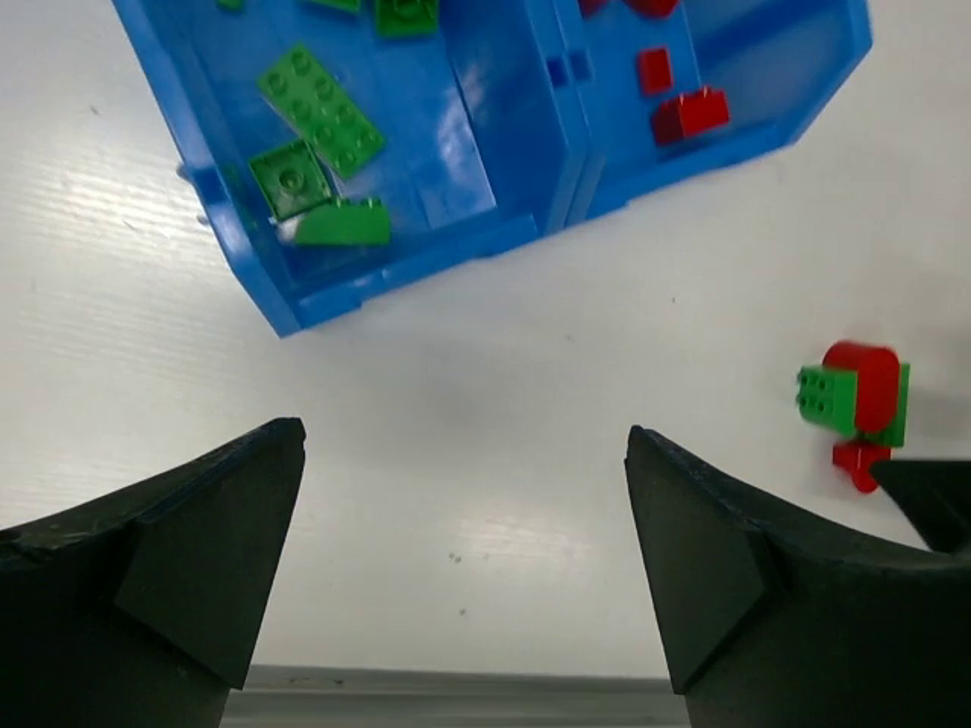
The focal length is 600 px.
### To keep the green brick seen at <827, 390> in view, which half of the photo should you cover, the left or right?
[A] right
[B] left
[B]

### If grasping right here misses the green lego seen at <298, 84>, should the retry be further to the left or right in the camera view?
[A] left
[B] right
[A]

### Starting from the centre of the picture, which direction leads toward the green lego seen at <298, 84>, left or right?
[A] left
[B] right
[A]

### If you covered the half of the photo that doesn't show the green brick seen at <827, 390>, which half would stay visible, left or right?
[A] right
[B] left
[A]

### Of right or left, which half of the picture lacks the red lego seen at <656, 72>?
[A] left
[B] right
[A]

